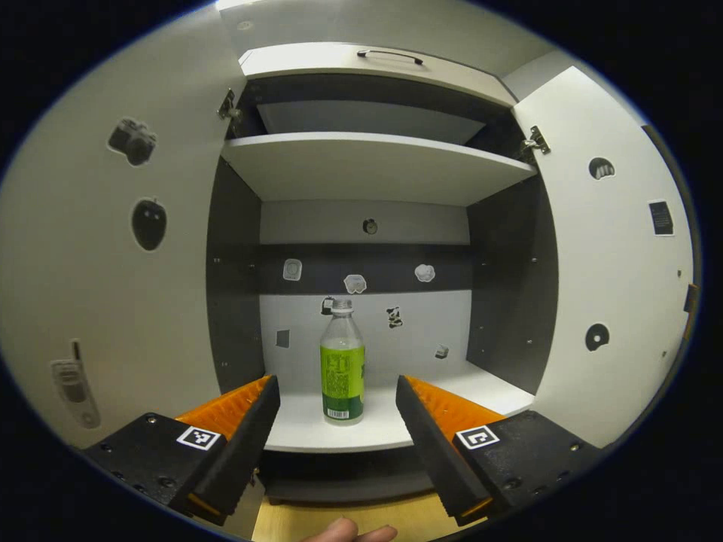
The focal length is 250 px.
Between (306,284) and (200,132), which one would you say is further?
(306,284)

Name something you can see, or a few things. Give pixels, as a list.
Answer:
- clear bottle (342, 362)

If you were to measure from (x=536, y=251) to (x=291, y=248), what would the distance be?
18.03 inches

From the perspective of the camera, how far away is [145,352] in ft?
0.34

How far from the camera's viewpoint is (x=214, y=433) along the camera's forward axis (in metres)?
0.06

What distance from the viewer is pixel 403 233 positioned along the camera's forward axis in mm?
508

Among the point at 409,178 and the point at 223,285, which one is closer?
the point at 223,285

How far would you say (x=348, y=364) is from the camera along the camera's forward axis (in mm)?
275

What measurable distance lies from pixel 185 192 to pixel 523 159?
48.1cm

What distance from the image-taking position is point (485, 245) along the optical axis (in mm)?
470

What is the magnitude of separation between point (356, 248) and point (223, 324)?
30.9cm

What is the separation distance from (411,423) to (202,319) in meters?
0.21

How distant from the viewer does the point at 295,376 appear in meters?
0.47

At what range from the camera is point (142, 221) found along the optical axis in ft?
0.35

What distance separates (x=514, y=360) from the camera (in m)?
0.35

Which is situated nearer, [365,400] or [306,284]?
[365,400]

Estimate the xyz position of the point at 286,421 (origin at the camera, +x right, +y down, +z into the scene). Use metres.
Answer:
(-0.106, 0.258, 0.283)

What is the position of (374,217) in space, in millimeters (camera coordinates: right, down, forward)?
(29, -130, 502)
